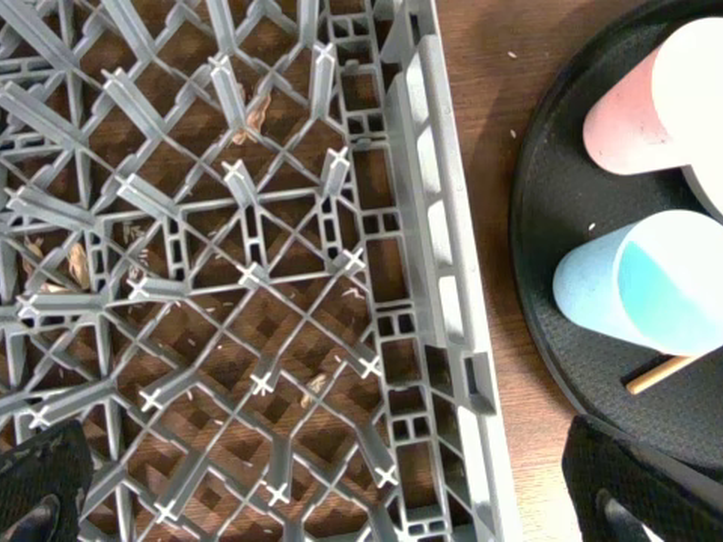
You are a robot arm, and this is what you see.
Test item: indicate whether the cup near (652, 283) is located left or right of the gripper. Easy: right.
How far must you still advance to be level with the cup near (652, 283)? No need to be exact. Close to 21 cm.
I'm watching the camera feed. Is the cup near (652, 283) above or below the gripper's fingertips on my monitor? The cup near (652, 283) appears above the gripper's fingertips in the 2D image.
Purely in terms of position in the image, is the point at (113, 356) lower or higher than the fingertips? In the image, the point at (113, 356) appears higher than the fingertips.
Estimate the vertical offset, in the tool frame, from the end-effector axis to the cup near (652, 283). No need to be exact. It's 7 cm down.
